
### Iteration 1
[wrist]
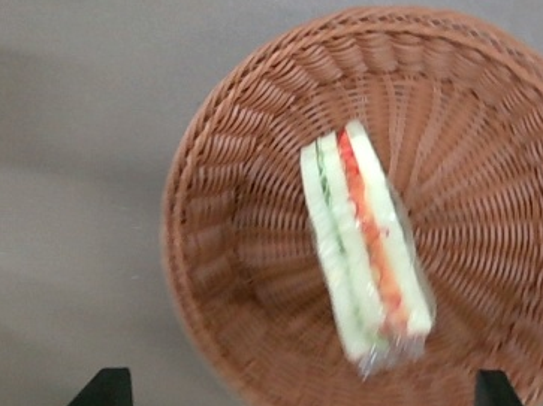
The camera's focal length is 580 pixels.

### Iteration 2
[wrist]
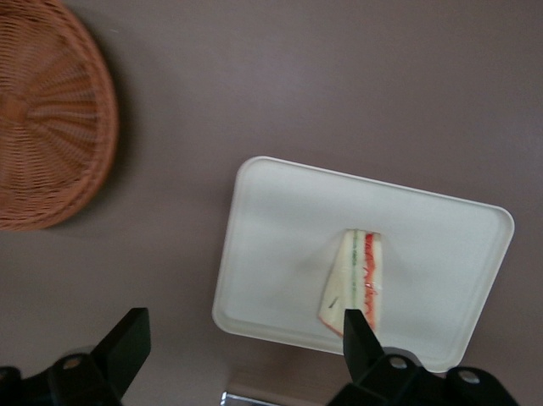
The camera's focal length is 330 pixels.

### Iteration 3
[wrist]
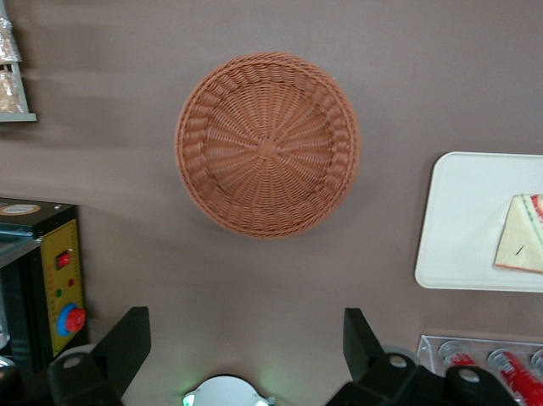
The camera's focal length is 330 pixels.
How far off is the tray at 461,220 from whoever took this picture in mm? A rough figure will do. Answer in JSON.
{"value_mm": 604}
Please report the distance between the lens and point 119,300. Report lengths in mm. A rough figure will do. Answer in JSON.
{"value_mm": 668}
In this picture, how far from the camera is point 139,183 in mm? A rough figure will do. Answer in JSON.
{"value_mm": 597}
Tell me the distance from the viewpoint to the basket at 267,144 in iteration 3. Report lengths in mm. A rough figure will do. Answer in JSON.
{"value_mm": 559}
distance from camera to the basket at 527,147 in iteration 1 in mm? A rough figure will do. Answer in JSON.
{"value_mm": 375}
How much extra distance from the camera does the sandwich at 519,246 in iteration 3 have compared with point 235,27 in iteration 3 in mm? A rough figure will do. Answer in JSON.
{"value_mm": 96}
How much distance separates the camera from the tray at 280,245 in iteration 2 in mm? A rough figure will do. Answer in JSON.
{"value_mm": 459}
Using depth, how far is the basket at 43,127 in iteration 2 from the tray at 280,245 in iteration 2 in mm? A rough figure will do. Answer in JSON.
{"value_mm": 344}
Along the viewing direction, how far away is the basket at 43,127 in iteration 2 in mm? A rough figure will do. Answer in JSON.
{"value_mm": 416}
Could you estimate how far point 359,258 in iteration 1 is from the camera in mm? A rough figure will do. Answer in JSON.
{"value_mm": 320}
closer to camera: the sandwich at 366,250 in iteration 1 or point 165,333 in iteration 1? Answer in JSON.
{"value": "sandwich at 366,250 in iteration 1"}
